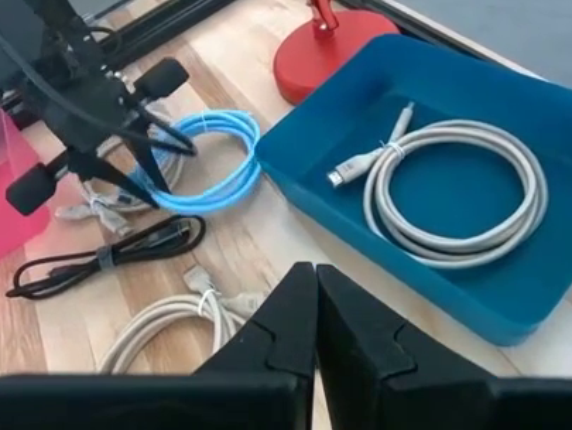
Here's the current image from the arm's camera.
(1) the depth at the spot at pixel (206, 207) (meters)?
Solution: roughly 0.433 m
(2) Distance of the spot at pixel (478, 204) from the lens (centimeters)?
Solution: roughly 38.5 cm
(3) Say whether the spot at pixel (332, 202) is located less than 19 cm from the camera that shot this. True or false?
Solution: false
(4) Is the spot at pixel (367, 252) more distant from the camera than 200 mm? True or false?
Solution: true
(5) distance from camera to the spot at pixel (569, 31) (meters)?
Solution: roughly 1.685 m
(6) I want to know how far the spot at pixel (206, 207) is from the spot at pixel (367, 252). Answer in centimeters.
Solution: roughly 15.7 cm
